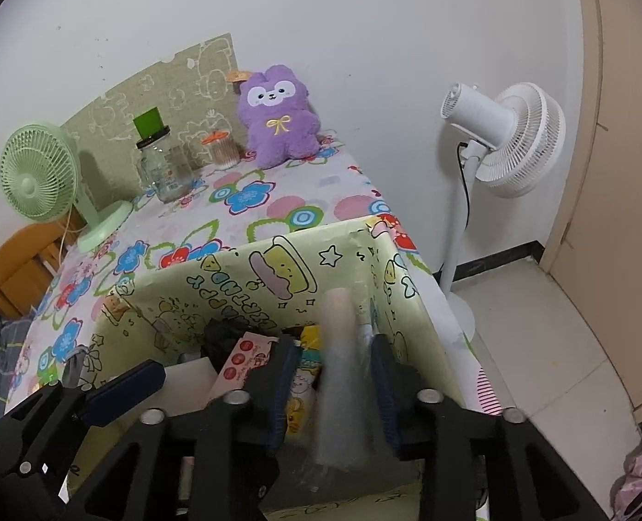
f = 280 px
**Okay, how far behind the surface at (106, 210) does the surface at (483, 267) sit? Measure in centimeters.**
55.4 cm

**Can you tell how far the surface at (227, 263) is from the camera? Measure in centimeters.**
16.5 cm

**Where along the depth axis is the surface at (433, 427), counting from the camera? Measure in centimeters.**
6.3 cm

